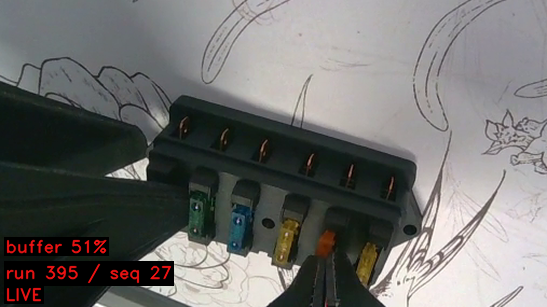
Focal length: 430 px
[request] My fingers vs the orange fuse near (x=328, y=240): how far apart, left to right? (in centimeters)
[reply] right: 0.5
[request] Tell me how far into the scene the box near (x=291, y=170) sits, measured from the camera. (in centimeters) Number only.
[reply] 14.8
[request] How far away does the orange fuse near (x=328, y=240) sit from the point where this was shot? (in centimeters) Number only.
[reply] 14.3
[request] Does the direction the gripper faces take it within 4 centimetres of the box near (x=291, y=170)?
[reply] yes
